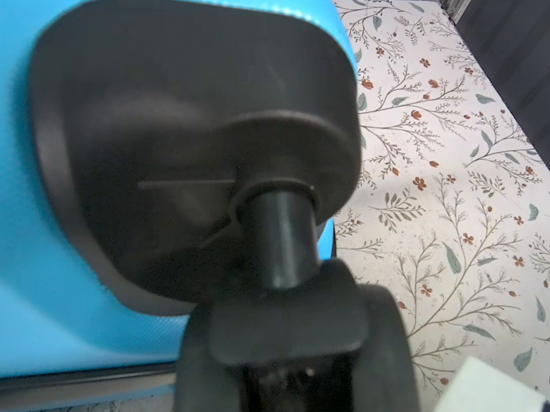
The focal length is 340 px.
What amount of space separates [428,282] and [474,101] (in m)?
0.292

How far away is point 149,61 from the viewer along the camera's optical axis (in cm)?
6.6

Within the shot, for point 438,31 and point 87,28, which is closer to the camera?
point 87,28

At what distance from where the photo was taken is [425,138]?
0.430 m

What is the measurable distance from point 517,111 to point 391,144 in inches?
11.87

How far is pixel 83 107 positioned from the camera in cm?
6.4

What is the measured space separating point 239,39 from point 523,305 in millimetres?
398

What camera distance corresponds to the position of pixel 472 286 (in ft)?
1.103

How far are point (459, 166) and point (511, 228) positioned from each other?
93 mm

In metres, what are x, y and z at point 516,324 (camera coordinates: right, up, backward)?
(0.246, -0.112, -0.321)

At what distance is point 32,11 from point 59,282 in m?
0.054

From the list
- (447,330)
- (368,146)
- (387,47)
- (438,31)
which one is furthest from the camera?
(438,31)

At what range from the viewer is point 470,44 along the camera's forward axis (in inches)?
24.82

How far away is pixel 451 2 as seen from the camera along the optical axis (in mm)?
637

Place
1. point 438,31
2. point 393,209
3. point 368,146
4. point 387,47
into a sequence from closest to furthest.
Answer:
point 393,209
point 368,146
point 387,47
point 438,31

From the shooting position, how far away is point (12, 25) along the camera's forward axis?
0.070 m

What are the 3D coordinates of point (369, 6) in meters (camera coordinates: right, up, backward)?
(0.149, 0.286, -0.551)

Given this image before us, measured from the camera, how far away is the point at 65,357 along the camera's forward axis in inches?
3.99

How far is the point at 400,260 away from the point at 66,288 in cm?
31.0

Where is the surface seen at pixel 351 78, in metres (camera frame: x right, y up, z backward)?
(0.016, 0.025, -0.074)

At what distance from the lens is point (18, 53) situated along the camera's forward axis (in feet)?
0.230

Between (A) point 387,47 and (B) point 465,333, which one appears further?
(A) point 387,47

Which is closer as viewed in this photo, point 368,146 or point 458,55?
point 368,146
